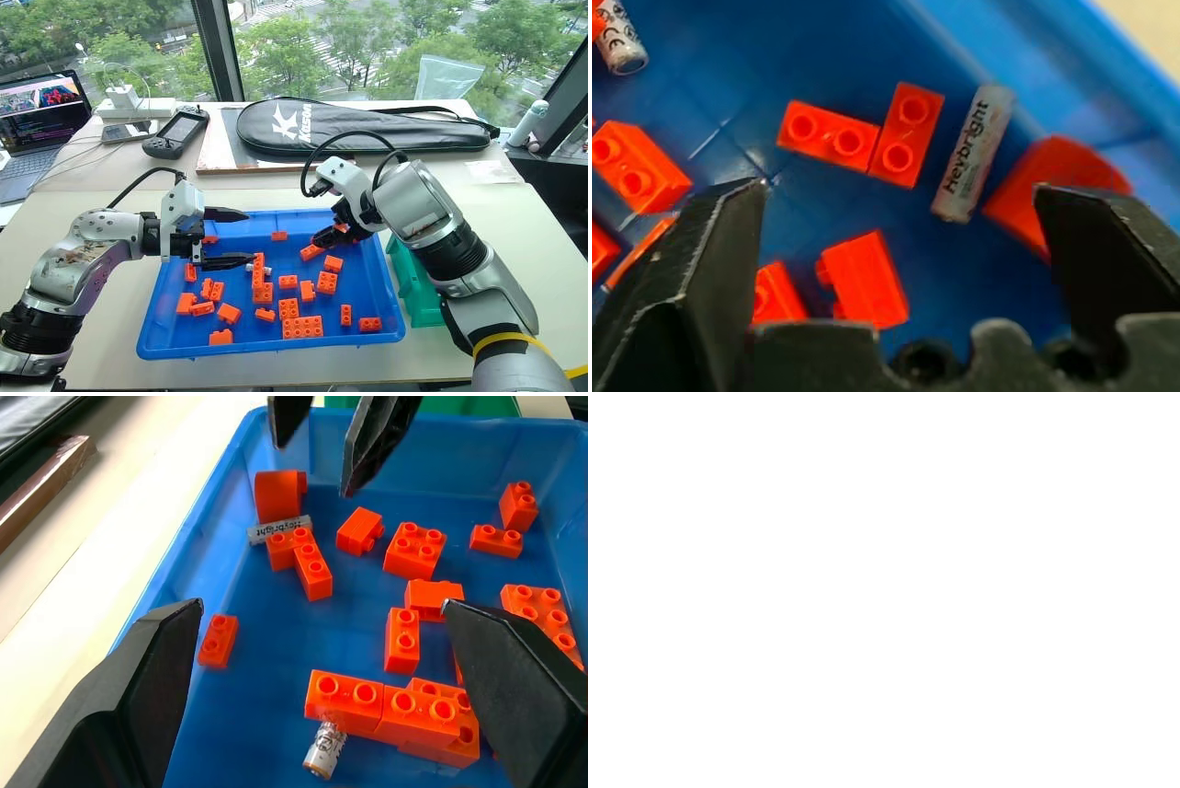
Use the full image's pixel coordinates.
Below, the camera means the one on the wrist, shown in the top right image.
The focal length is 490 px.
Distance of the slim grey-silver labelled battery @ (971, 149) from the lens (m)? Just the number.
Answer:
0.161
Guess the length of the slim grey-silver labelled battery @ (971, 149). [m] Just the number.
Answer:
0.048
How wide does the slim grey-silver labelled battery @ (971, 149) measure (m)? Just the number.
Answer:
0.013
